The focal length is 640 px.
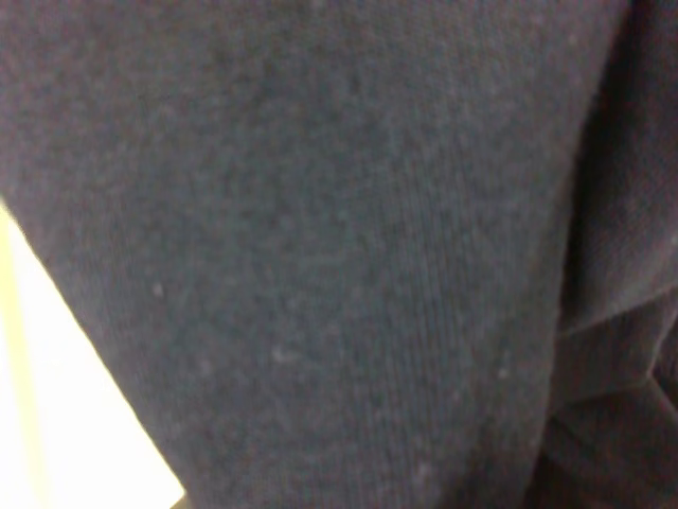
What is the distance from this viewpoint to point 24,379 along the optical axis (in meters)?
0.256

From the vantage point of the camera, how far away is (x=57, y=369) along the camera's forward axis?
0.252 m

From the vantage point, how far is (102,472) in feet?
0.850

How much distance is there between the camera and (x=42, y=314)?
0.247 metres

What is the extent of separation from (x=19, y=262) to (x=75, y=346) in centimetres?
3.7

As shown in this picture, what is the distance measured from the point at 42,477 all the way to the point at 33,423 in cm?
2.4

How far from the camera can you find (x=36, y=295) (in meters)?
0.245

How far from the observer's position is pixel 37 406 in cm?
25.8

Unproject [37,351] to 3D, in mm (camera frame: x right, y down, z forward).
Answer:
(-116, 39, 252)

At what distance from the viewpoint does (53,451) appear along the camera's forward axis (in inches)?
10.31

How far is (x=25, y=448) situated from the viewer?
26.5 cm

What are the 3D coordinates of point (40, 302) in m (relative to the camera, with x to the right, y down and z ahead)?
(-0.112, 0.019, 0.245)

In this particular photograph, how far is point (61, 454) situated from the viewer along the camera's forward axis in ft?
0.857

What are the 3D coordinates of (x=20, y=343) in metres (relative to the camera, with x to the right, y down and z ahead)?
(-0.123, 0.036, 0.252)
